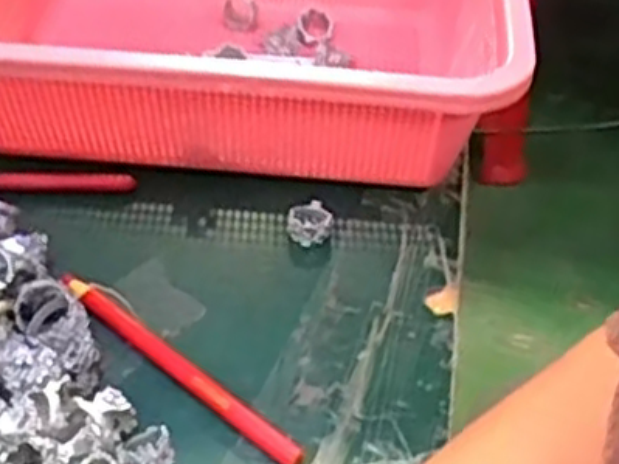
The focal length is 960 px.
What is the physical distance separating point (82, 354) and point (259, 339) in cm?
7.8

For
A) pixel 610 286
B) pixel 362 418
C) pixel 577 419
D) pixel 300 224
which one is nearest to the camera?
pixel 577 419

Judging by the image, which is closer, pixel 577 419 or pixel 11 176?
pixel 577 419

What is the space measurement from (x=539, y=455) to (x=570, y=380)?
37mm

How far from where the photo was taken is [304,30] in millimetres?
573

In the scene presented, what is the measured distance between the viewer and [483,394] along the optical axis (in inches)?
52.90

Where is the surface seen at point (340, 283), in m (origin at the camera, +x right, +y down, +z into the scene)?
(0.014, 0.024, 0.446)

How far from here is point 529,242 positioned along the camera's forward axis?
5.122 feet

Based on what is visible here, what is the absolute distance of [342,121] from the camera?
446mm

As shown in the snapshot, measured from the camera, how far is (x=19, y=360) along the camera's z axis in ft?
1.196

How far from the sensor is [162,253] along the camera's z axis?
0.461 meters

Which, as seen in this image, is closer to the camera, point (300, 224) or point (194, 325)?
point (194, 325)

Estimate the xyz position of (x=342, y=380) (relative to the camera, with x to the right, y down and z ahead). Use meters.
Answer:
(0.014, 0.063, 0.408)

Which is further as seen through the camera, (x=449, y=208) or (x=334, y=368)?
(x=449, y=208)

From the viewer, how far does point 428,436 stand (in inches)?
15.35

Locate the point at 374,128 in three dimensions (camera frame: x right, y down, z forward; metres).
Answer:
(0.030, -0.048, 0.448)

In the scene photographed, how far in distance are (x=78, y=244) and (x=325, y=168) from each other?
127mm

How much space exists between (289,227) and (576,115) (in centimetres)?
163.6

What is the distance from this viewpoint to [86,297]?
0.425 meters

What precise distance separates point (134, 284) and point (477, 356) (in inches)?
38.69

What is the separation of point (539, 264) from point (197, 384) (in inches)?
47.66

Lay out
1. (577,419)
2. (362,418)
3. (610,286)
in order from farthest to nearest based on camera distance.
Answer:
(610,286) > (362,418) > (577,419)

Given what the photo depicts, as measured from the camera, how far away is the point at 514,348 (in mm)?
1360
